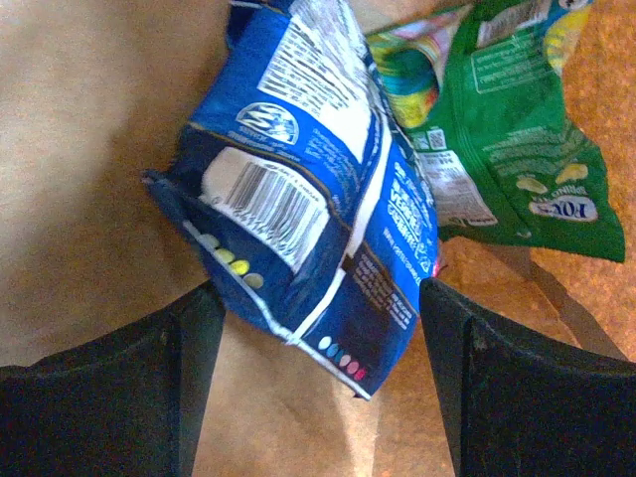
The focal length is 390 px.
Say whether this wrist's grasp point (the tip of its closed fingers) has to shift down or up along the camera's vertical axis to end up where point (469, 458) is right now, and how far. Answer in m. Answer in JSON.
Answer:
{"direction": "down", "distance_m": 0.039}

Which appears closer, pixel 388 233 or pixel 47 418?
pixel 47 418

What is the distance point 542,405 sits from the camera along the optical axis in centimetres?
6.5

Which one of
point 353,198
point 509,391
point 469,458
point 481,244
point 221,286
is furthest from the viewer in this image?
point 481,244

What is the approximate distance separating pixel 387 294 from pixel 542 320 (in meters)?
0.147

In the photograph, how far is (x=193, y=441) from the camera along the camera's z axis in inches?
4.40

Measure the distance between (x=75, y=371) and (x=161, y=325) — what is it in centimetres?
3.5

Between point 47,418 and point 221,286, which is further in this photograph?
point 221,286

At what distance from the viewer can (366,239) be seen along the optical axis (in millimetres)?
167

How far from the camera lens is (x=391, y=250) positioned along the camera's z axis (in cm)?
17.9

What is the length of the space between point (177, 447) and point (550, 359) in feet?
0.297

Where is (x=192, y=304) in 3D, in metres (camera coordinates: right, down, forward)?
(-0.038, 0.018, 0.113)

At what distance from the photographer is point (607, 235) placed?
0.207 m

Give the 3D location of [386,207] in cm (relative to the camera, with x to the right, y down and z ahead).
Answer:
(2.8, -1.7, 17.7)

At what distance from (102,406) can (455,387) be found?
0.086 metres

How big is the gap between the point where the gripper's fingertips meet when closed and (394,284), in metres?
0.046

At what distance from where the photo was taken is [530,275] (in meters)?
0.295

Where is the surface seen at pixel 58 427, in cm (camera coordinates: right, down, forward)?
(-4.0, 2.8, 5.8)

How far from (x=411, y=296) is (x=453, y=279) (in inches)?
5.40

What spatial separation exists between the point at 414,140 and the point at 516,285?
0.486ft

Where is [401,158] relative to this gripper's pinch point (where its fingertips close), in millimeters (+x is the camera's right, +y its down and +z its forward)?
(41, -60, 52)

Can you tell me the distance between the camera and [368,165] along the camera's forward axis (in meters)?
0.170

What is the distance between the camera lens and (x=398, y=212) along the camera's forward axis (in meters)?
0.185

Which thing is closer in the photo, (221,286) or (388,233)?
(221,286)

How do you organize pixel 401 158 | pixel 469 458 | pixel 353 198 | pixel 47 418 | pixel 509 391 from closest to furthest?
pixel 47 418
pixel 509 391
pixel 469 458
pixel 353 198
pixel 401 158

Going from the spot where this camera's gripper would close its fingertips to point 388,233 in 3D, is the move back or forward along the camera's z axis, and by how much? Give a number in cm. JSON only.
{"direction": "forward", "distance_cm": 2.8}

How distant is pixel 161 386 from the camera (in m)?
0.090
